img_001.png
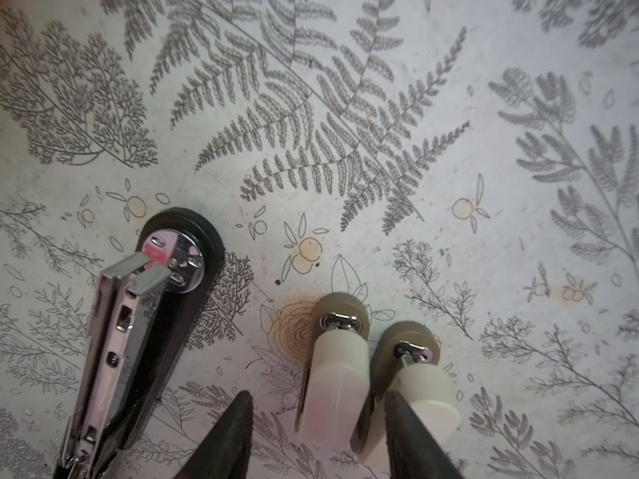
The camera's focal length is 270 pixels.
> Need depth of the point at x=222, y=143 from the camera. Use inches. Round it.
approx. 4 inches
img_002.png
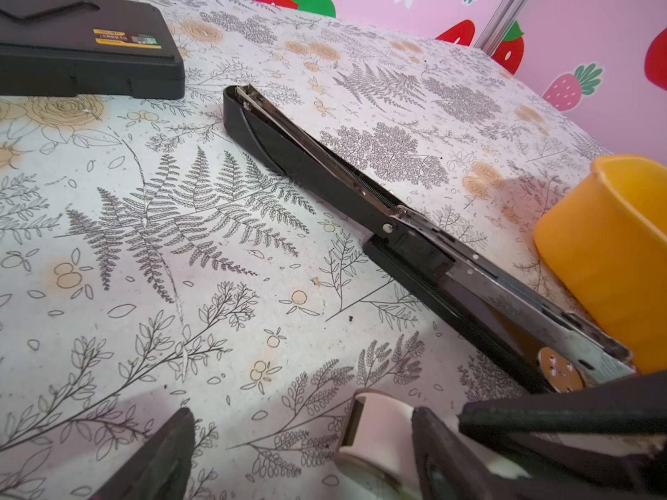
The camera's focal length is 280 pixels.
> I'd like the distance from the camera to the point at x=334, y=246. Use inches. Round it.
approx. 7 inches
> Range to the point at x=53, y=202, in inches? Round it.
approx. 5 inches
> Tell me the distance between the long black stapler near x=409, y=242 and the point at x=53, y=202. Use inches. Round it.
approx. 8 inches
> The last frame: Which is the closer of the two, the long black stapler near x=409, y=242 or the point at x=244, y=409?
the point at x=244, y=409
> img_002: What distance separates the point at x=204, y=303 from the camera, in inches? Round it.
approx. 5 inches
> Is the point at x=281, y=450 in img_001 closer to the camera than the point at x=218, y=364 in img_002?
no
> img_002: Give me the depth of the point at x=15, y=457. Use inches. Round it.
approx. 3 inches
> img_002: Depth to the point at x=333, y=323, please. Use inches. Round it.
approx. 6 inches
